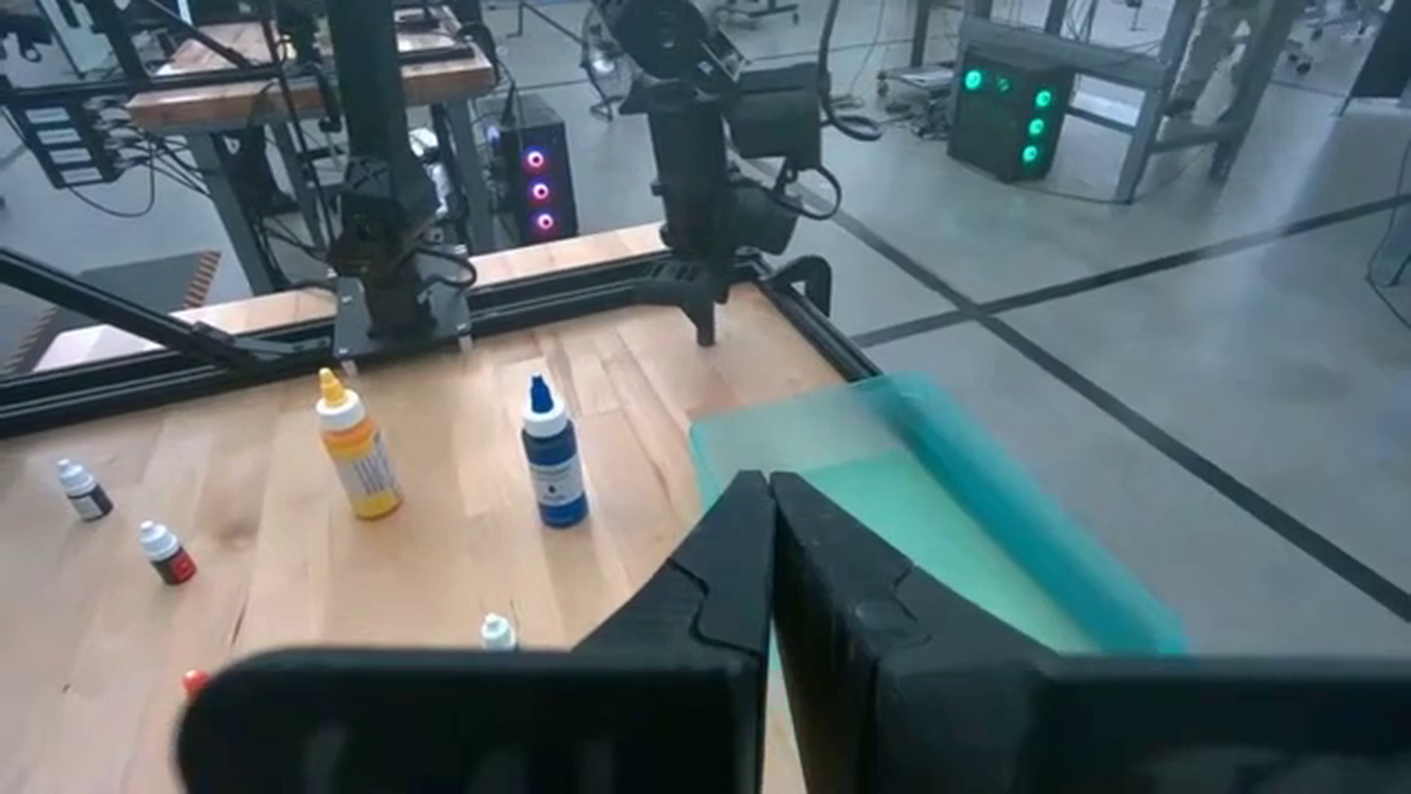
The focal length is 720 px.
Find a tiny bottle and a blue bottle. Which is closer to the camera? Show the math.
Tiny bottle: pixel (84, 495), depth ≈ 51.1 cm
Blue bottle: pixel (552, 442), depth ≈ 46.4 cm
Comparison: 46.4 < 51.1
Closer to the camera: blue bottle
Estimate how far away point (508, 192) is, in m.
2.744
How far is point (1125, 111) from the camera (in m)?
3.539
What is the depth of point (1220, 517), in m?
1.658
